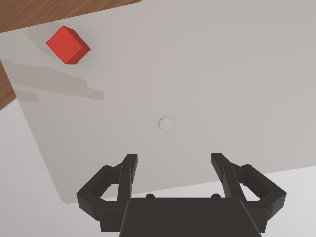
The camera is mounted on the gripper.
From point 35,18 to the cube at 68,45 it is 35.2 inches.
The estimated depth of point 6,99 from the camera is 37.1 inches.
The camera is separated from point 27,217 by 12.0 inches.
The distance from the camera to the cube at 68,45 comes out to 7.6 inches.
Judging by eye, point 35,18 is 32.5 inches from the camera.
